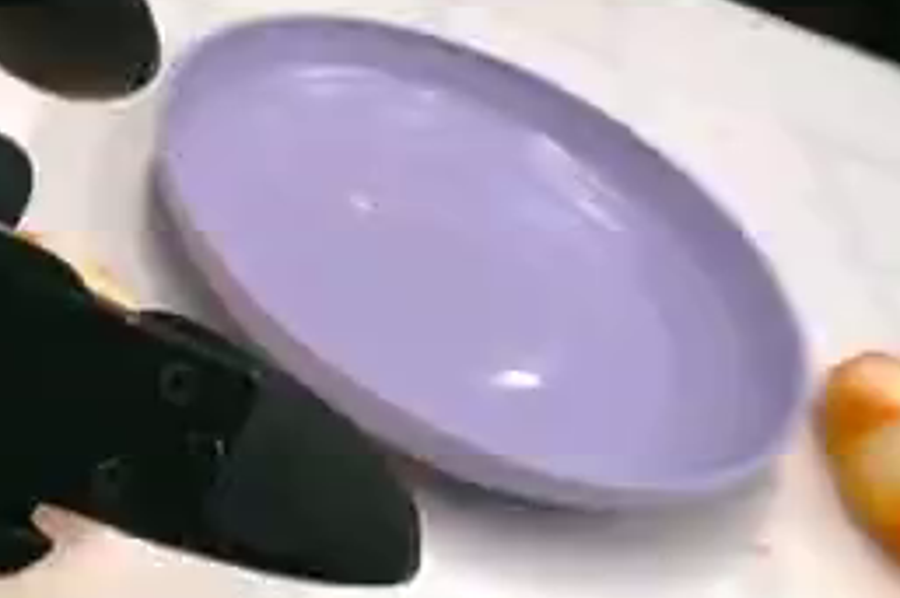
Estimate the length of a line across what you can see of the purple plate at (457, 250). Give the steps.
Actual size ≈ 18.6 cm
Edges: (165, 113), (792, 426)
Size in pixels = √((792 − 165)² + (426 − 113)²) = 701 px
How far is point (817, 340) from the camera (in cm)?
45.3
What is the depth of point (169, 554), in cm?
28.7
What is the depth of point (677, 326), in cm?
41.3
